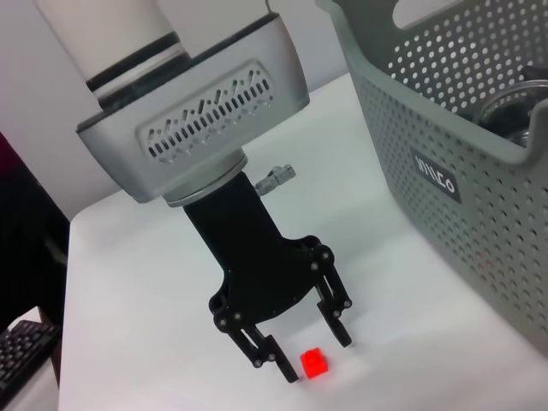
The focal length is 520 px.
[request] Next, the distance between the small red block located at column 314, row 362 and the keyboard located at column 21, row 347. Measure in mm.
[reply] 687
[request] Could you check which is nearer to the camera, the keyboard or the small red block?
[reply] small red block
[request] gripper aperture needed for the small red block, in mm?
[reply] 18
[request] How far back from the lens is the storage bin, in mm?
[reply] 294
